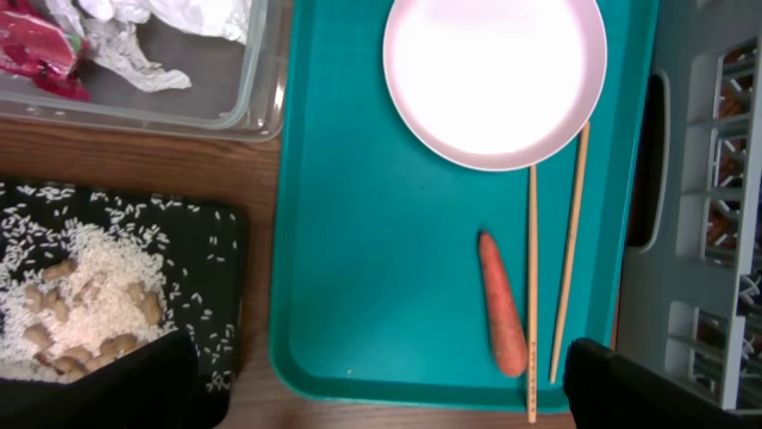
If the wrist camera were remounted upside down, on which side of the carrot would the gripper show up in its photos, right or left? right
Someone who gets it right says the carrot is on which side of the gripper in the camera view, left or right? right
